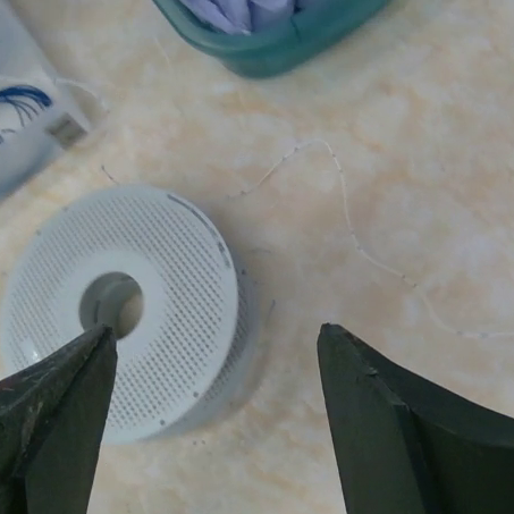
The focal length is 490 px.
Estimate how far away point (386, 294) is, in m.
0.386
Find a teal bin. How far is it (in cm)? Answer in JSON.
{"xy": [261, 53], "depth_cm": 38.9}
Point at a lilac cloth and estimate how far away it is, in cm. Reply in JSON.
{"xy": [241, 13], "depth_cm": 44.0}
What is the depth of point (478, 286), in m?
0.370
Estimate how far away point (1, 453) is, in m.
0.073
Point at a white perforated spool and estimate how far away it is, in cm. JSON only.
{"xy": [131, 232], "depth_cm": 38.4}
